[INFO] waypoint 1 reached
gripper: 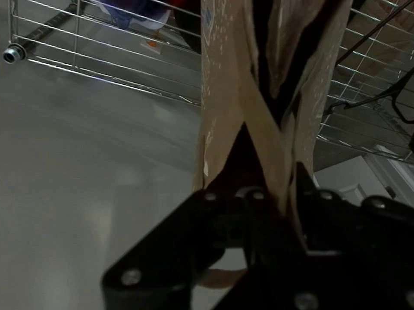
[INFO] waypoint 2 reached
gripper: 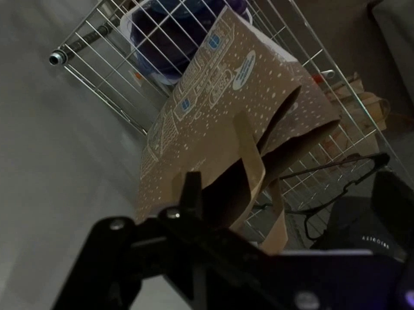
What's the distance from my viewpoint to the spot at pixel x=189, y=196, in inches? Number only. 5.3
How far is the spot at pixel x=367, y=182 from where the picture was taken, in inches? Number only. 30.7
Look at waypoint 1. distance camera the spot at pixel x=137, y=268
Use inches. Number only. 3.5
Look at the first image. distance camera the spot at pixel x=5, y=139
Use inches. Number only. 22.6
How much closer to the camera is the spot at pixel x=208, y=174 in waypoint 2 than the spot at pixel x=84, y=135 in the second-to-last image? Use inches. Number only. 12.0
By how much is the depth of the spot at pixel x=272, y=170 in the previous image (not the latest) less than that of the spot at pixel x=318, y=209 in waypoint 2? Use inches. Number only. 27.0
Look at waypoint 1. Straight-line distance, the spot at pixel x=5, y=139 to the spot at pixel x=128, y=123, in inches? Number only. 10.5
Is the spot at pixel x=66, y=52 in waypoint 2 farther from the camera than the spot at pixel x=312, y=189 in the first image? yes
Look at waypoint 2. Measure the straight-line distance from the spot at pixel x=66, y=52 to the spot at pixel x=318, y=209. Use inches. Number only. 26.9
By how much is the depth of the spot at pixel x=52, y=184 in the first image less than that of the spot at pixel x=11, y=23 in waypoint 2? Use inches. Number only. 8.6
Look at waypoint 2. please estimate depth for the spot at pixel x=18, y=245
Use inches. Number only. 20.6
